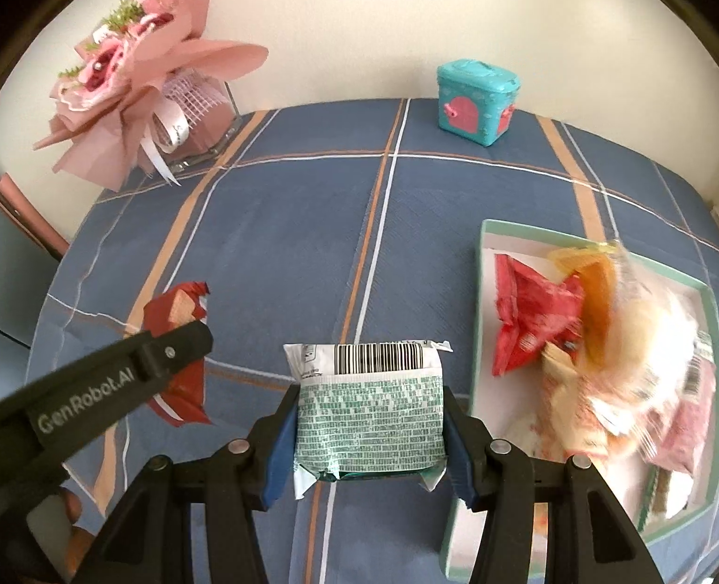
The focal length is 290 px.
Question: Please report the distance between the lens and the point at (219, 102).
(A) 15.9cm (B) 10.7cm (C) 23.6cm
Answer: (C) 23.6cm

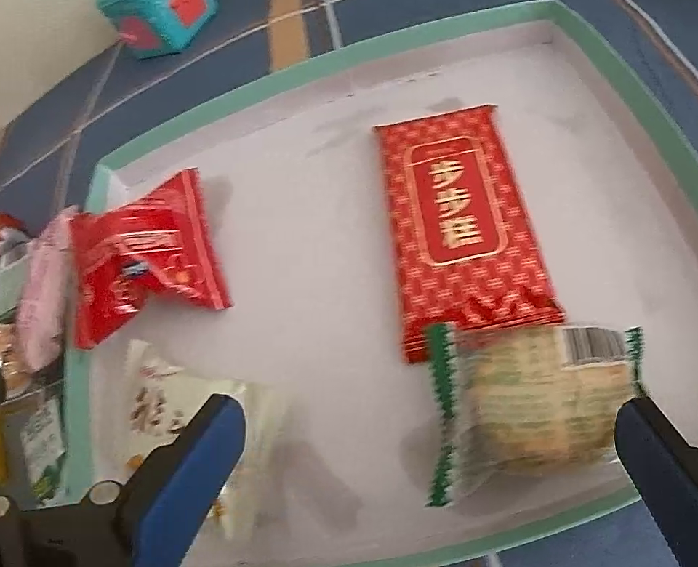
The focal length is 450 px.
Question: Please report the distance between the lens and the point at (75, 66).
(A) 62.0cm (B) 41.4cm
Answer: (B) 41.4cm

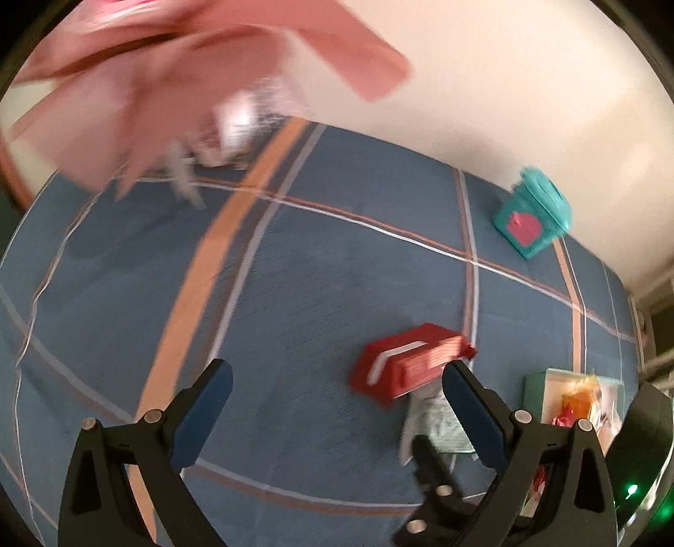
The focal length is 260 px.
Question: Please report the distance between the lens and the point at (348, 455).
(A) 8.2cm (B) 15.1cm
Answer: (B) 15.1cm

